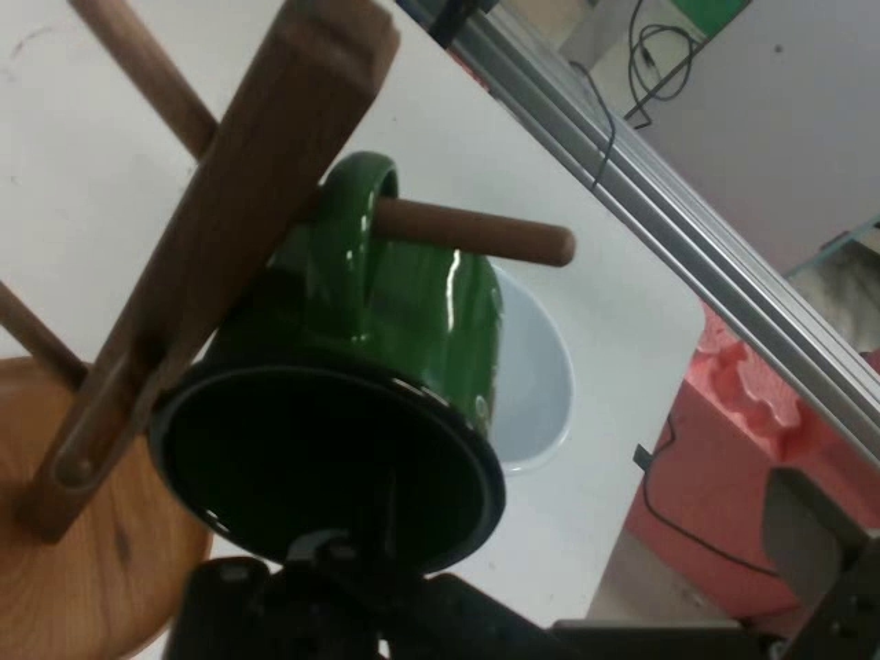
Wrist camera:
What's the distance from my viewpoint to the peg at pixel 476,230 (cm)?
I'd estimate 18.5cm.
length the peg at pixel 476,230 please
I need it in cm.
Somewhere around 4.6cm.
